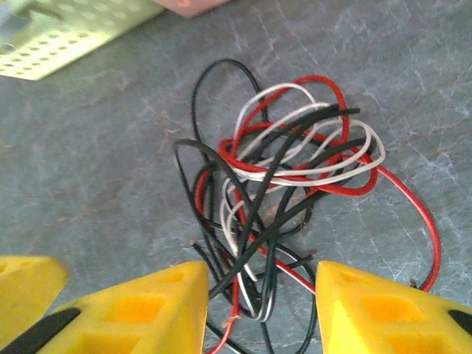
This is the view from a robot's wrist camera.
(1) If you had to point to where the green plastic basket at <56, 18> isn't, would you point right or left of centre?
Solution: right
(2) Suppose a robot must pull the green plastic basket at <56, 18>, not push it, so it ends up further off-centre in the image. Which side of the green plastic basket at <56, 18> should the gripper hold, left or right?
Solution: left
